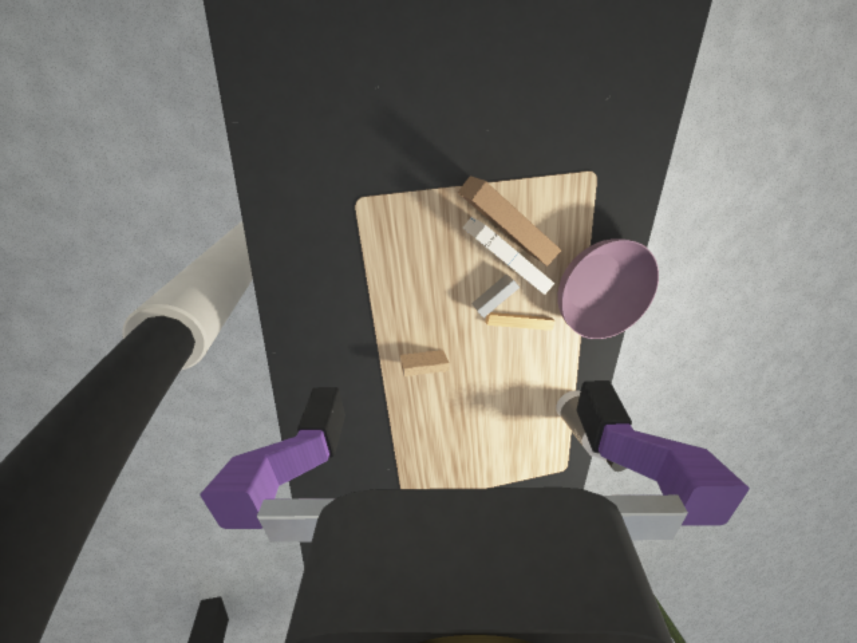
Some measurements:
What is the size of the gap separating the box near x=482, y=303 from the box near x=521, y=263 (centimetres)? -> 1.0
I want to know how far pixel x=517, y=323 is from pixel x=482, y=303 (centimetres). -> 7.1
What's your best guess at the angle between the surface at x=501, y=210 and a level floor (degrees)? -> 0
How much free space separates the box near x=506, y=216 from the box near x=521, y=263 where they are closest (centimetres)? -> 1.0
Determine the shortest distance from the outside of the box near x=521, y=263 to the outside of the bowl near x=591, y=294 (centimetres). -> 2.4
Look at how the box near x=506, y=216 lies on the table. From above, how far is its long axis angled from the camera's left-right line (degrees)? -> 39
